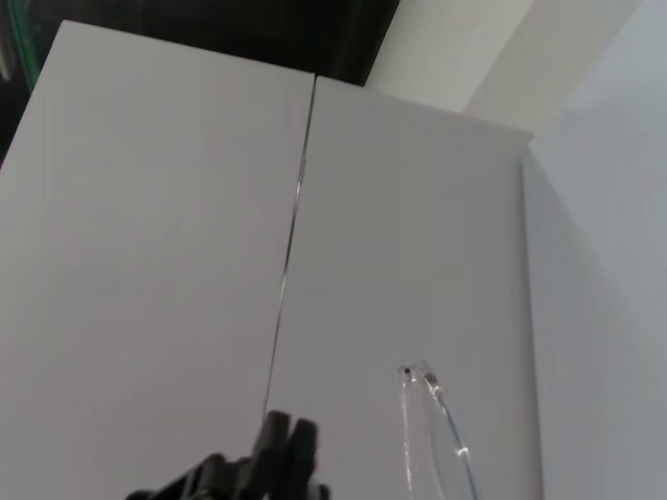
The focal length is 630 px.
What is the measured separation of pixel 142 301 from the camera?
0.769 metres

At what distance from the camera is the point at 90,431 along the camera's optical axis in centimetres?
72.6

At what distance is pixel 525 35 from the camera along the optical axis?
125.2cm

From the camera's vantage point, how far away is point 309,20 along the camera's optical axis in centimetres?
269.5

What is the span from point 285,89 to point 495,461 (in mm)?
592

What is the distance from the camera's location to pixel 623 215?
2.340 ft

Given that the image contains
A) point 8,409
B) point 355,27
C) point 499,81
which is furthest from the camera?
point 355,27

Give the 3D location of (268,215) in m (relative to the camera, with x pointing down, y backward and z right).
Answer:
(-0.049, -0.847, -0.097)

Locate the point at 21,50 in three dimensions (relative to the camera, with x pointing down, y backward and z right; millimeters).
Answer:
(-903, -2857, -1431)

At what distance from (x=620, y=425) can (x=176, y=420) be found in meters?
0.490

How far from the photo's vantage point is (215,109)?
88.7 cm

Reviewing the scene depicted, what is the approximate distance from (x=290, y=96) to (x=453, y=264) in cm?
34.2

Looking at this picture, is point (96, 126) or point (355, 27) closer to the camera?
point (96, 126)

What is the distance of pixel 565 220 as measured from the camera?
0.843 m

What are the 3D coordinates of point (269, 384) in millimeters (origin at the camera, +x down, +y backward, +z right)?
(164, -775, -87)

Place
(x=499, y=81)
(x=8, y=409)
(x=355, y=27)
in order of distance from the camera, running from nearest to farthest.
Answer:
(x=8, y=409)
(x=499, y=81)
(x=355, y=27)

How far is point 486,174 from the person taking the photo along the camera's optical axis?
977 mm

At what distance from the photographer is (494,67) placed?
1.375m

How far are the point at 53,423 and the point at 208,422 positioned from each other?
6.77 inches

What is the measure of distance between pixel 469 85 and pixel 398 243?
76.3cm

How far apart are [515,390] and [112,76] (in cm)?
69.3

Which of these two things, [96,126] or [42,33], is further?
[42,33]

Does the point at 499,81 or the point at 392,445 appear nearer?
the point at 392,445
